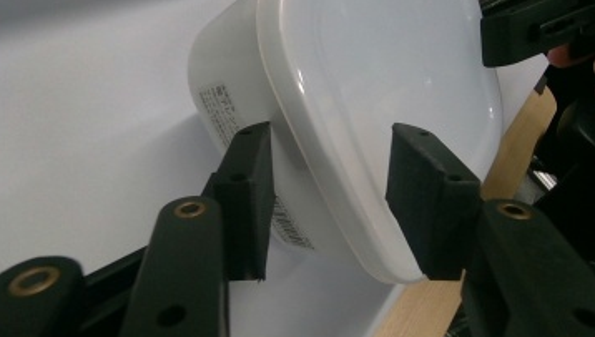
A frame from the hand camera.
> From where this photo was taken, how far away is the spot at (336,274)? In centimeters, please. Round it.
Roughly 17 centimeters.
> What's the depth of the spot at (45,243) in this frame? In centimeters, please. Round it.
The spot at (45,243) sits about 12 centimeters away.
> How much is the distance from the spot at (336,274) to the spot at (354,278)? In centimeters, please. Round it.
Roughly 1 centimeter.
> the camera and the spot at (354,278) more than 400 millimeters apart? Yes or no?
No.
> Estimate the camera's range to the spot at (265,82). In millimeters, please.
Depth: 105 millimeters.
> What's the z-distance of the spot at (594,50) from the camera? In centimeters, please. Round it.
21 centimeters or so.
